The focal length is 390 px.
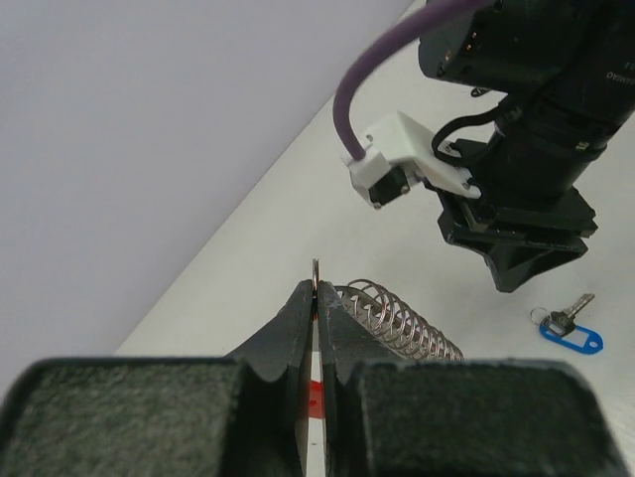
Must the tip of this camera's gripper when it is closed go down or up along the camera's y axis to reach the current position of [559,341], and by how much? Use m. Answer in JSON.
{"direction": "down", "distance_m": 0.068}

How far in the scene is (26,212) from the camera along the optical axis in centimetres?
53.8

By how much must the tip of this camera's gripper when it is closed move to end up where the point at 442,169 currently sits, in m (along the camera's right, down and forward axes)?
(0.074, -0.061, 0.080)

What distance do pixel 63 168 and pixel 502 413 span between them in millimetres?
652

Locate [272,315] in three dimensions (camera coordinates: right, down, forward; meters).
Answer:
(-0.065, 0.097, 0.538)

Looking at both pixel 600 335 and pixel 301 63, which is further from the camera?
pixel 301 63

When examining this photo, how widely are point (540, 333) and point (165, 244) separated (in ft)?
1.896

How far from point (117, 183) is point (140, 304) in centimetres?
22.0

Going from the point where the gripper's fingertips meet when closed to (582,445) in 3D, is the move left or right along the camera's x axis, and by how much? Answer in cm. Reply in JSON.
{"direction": "right", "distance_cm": 2.2}

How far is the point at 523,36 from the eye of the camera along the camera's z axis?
168 millimetres

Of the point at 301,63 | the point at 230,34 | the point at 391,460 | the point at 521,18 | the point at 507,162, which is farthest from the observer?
the point at 301,63

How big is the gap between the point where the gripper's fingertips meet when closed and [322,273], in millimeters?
384

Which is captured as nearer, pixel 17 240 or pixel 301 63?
pixel 17 240

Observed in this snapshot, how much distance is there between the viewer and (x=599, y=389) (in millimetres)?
307

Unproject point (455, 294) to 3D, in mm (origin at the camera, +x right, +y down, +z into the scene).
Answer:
(146, 53, 416)

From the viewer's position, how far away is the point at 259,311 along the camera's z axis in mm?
557

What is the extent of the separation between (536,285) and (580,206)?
0.509 ft

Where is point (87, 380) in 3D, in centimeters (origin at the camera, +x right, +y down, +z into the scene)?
(-2.0, 1.2, 3.3)

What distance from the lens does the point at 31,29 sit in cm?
47.8

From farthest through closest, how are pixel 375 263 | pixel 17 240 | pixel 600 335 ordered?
pixel 17 240, pixel 375 263, pixel 600 335

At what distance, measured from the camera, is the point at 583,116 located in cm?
19.6

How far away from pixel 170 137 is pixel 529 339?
57.1 cm

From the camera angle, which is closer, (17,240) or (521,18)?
(521,18)

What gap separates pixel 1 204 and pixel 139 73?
0.260 m

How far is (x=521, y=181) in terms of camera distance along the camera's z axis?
0.230 metres

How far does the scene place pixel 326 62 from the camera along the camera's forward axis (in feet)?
2.472

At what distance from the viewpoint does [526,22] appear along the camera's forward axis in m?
0.164
